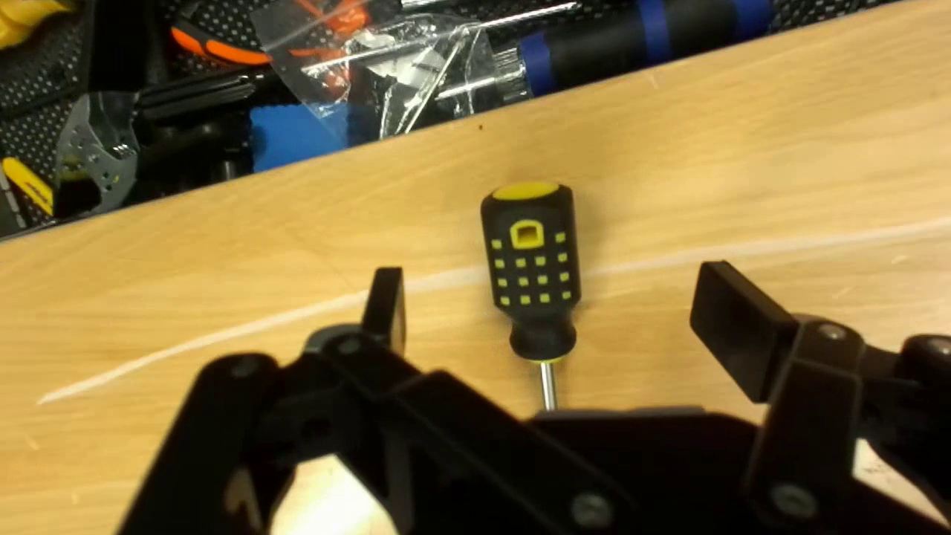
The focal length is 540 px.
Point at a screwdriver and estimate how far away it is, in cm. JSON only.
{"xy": [531, 268], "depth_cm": 18.6}
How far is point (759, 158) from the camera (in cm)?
19.2
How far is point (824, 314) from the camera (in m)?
0.198
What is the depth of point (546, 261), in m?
0.185
